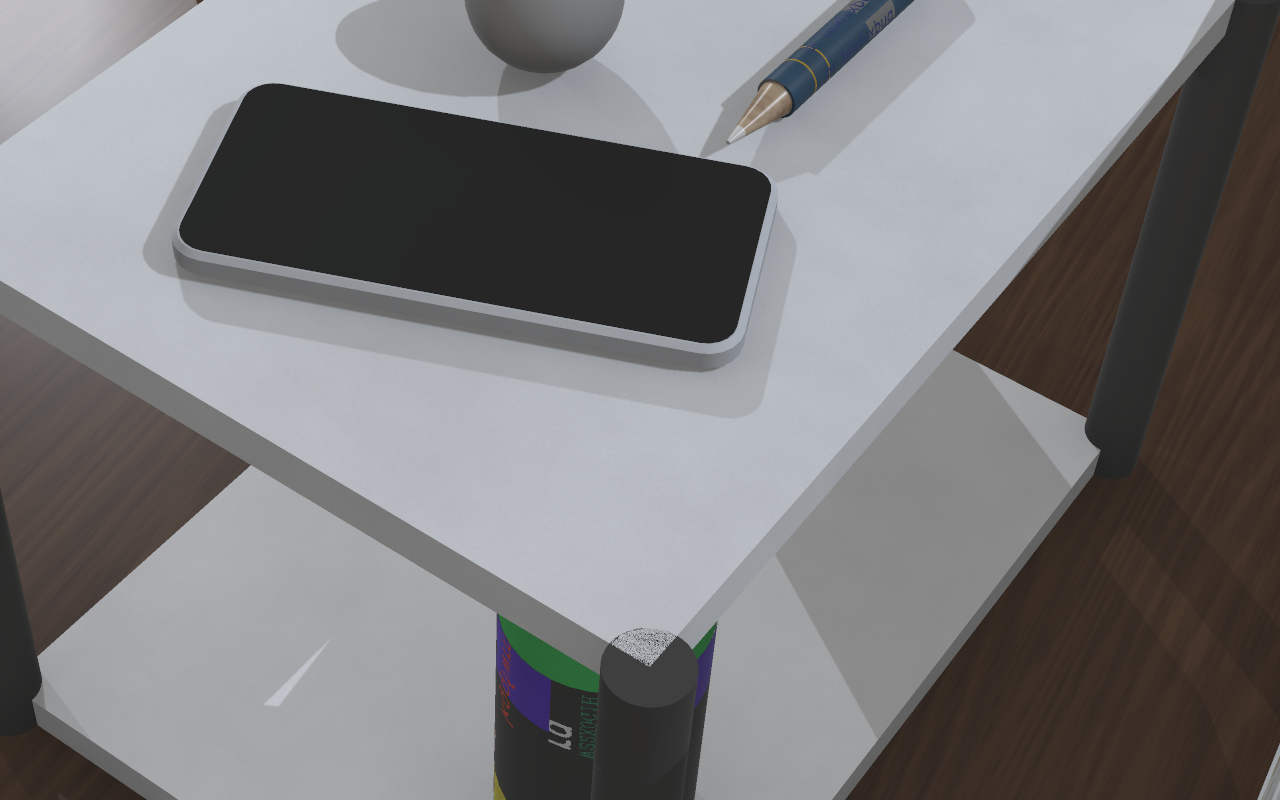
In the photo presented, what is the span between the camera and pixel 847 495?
799 millimetres

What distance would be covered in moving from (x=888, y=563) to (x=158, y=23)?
399mm

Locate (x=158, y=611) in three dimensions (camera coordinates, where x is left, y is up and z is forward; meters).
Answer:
(0.153, -0.067, 0.750)

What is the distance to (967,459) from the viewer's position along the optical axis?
0.813 m

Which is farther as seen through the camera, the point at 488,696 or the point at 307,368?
the point at 488,696

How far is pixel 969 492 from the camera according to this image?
803mm

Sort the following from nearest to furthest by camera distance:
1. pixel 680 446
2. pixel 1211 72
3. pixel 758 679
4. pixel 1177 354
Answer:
pixel 680 446 → pixel 1211 72 → pixel 758 679 → pixel 1177 354

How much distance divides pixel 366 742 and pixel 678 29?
0.779 ft

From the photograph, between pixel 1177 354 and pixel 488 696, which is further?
pixel 1177 354

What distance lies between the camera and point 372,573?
765 mm

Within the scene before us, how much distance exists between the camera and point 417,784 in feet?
2.333

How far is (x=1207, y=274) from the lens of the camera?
90.3cm

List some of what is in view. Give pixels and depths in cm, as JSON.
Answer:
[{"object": "phone", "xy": [482, 224], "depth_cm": 58.3}]

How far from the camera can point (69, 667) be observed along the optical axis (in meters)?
0.733

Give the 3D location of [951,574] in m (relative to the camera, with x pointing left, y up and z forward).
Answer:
(-0.103, -0.058, 0.778)

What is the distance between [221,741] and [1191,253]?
34.0 cm

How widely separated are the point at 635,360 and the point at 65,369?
33.8cm

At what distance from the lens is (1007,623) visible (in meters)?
0.782
